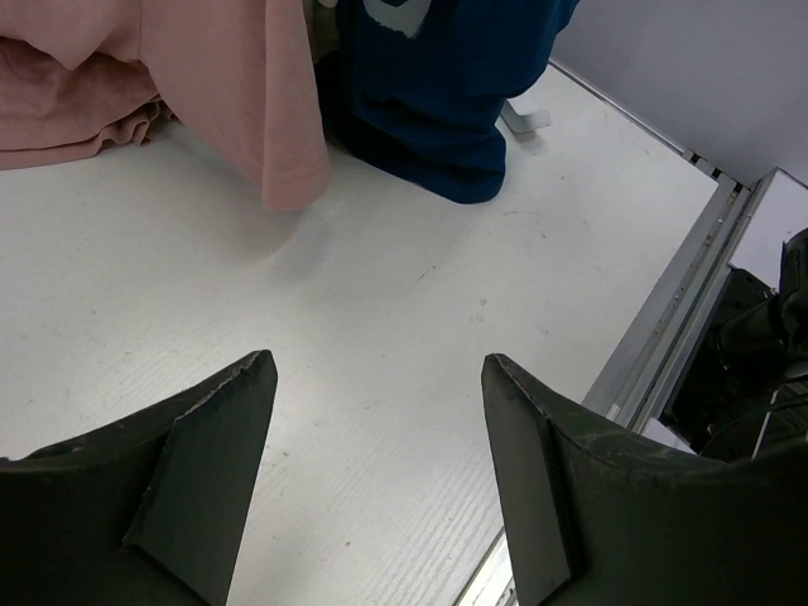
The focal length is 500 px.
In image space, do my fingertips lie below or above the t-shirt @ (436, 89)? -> below
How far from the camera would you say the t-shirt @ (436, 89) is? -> 37.0 centimeters
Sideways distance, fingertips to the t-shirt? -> 3.5 centimeters to the right
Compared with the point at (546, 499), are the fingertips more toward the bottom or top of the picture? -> top
